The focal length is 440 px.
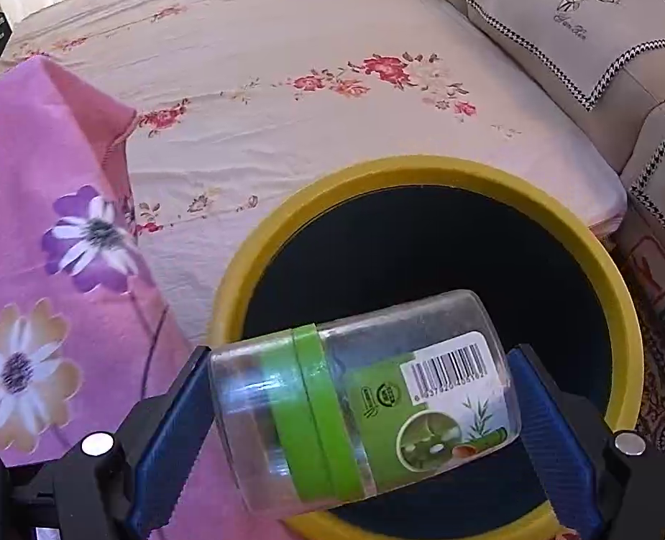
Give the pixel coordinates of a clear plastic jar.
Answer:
(361, 401)

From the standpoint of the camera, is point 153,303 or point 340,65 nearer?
point 153,303

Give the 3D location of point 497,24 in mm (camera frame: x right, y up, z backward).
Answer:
(453, 681, -1029)

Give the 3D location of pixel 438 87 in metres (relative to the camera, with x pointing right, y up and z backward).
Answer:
(0.271, 0.468, -1.045)

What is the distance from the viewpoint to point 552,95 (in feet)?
3.21

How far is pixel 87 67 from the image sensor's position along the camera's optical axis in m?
1.23

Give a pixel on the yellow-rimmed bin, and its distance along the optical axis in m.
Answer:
(623, 300), 0.212 m

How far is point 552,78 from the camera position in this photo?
93.9 cm

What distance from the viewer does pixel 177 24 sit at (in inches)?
51.68

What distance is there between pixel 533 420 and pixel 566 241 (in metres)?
0.19

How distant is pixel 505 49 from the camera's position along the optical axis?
109.8 centimetres

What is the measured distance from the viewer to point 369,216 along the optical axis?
28.5 cm

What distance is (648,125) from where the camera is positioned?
27.50 inches

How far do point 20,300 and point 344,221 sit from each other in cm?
19.7

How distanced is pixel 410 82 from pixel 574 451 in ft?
3.69

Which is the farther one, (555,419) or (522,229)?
(522,229)

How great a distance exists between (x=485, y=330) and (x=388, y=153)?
34.03 inches

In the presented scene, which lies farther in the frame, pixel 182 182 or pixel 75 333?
pixel 182 182

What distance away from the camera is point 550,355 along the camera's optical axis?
264mm
